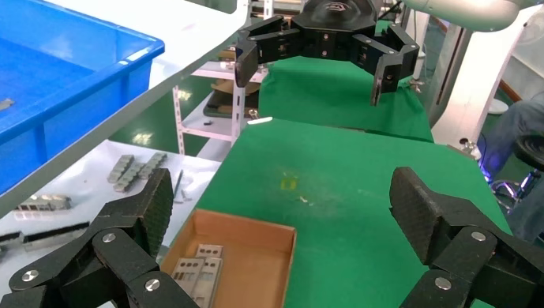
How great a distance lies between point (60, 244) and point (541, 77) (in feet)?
11.840

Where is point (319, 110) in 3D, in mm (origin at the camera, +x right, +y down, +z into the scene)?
(193, -181, 1429)

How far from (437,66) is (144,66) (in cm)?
191.2

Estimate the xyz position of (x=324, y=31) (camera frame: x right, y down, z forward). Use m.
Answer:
(0.050, -0.117, 0.333)

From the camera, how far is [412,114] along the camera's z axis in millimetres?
1354

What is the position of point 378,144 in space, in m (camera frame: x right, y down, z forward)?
(0.277, -0.024, 0.911)

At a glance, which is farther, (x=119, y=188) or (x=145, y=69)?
(x=119, y=188)

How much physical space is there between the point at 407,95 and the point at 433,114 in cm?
64.4

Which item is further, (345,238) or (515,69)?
(515,69)

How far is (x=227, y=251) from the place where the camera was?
577 millimetres

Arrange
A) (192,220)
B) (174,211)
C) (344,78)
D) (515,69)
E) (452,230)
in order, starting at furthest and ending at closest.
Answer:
1. (515,69)
2. (344,78)
3. (174,211)
4. (192,220)
5. (452,230)

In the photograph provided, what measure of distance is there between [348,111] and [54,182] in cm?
106.5

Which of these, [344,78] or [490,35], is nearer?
[344,78]

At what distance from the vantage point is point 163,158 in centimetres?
98.6

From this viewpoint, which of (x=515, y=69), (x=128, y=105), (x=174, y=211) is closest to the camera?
(x=128, y=105)

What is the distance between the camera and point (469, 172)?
32.81 inches

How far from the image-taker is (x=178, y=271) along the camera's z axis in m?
0.522

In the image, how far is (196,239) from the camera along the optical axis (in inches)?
23.36

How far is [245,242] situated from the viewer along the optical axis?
59.4 cm

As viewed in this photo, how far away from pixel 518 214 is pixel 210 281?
1.746 m

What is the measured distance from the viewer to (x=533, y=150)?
173.0 centimetres

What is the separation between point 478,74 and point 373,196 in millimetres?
1386

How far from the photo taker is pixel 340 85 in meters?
1.373
